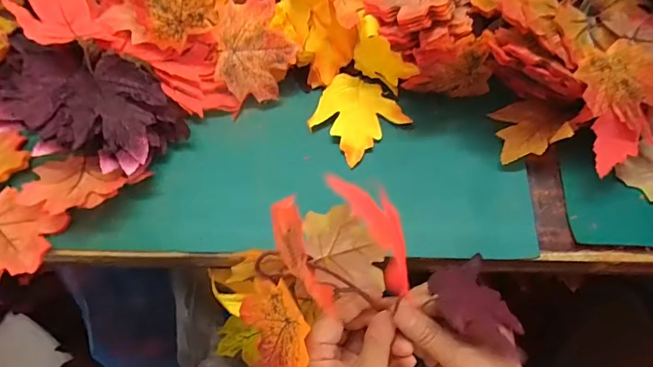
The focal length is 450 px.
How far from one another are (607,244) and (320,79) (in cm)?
30.3

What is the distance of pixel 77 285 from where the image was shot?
76.1 centimetres

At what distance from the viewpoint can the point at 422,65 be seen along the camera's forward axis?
1.267 ft

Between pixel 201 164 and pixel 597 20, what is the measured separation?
1.332 feet

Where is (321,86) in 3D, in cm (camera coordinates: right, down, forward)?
(-0.5, -9.8, 46.0)

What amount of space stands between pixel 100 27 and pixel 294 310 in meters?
0.332

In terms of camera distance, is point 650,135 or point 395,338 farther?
point 650,135

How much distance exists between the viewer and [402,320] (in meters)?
0.317

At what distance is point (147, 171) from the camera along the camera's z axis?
41.5 centimetres

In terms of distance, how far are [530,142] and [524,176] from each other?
3.1 cm

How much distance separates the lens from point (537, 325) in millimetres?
820

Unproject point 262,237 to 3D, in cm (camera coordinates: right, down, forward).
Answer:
(-6.1, 5.3, 43.5)

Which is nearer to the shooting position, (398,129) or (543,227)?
(543,227)

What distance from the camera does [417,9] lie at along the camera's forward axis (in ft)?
1.306

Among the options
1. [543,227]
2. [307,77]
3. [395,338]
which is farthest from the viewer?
[307,77]

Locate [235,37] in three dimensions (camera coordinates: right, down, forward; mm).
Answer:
(-86, -138, 433)

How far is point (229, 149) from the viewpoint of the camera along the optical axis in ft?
1.455

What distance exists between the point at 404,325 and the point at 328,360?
0.059 meters

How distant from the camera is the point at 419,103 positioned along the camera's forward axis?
0.450 meters

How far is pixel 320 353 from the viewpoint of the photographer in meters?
0.314

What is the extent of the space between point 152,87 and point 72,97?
6.5 cm

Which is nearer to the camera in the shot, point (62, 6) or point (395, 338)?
point (395, 338)

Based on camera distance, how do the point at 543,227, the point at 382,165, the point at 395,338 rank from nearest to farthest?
the point at 395,338, the point at 543,227, the point at 382,165
